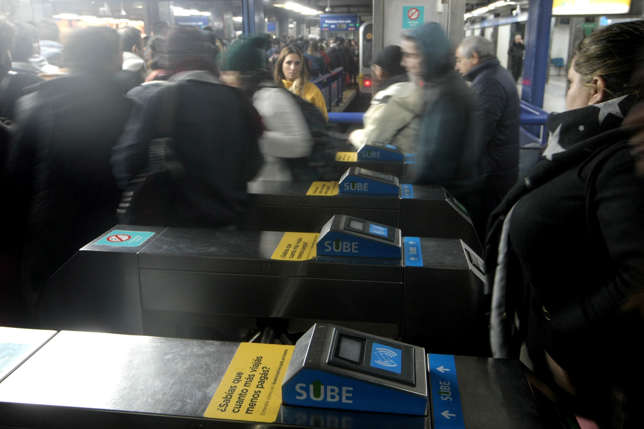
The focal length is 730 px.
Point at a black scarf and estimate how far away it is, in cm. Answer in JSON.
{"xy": [556, 161], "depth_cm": 179.2}
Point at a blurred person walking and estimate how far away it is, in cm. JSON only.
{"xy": [67, 161], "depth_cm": 258.2}
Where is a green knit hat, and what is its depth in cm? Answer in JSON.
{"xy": [246, 54], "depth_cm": 285.2}
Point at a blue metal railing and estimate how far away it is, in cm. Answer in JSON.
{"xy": [525, 120], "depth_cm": 439.8}
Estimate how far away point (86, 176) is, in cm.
264.8
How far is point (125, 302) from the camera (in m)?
2.374
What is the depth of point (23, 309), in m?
2.726
